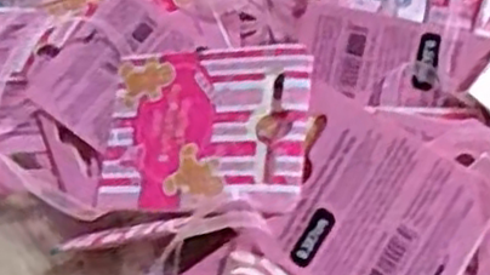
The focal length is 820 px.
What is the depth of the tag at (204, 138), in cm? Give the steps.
Endpoints: (109, 128), (310, 128)
Physical span ≈ 5.3 cm
Span in the image = 310 − 109 = 201 px
Depth = focal length × physical span ÷ span in the image = 820 × 5.3 ÷ 201 = 21.6 cm
